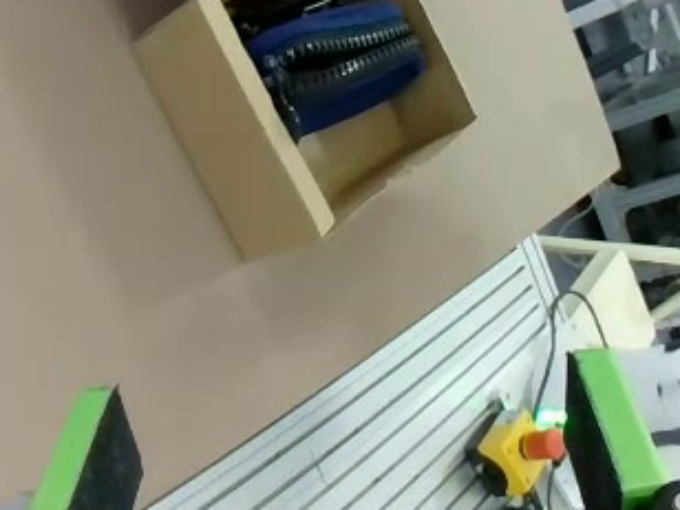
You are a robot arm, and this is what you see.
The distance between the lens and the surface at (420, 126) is 0.709 m.
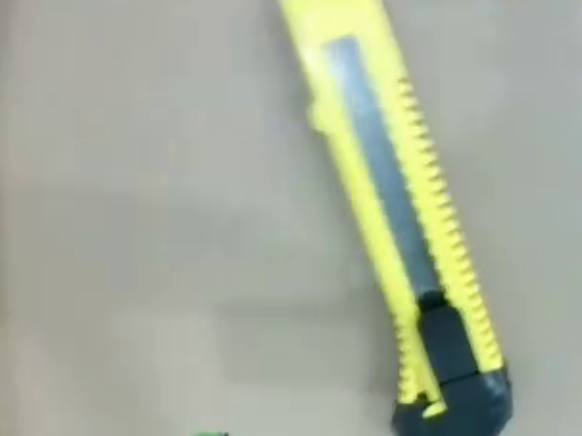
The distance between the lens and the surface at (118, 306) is 0.210 m.
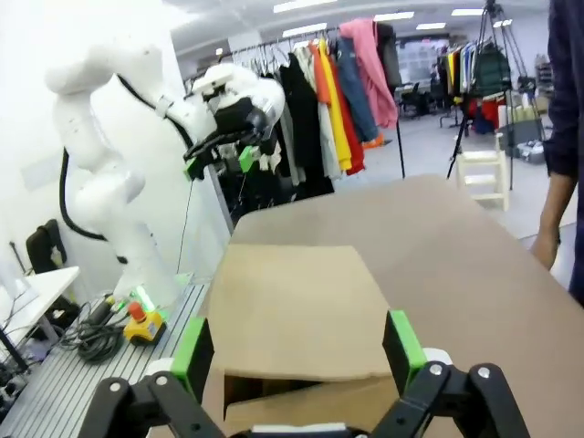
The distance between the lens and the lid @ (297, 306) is 0.368 m.
